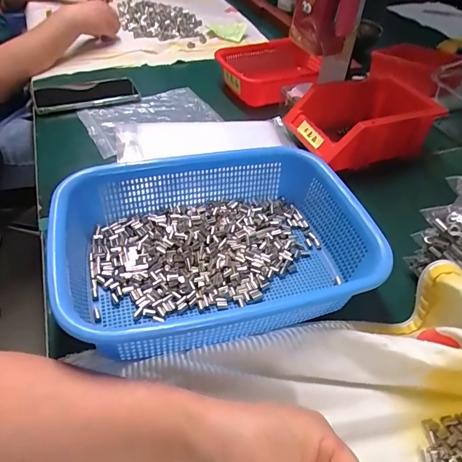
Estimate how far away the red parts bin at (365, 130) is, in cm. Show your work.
Edges: (288, 130), (447, 110)
True span ≈ 23.3 cm
Apparent span = √((447 − 288)² + (130 − 110)²) = 160 px
Focal length ≈ 380 px
Distance = focal length × true span ÷ apparent span = 380 × 23.3 ÷ 160 = 55.3 cm
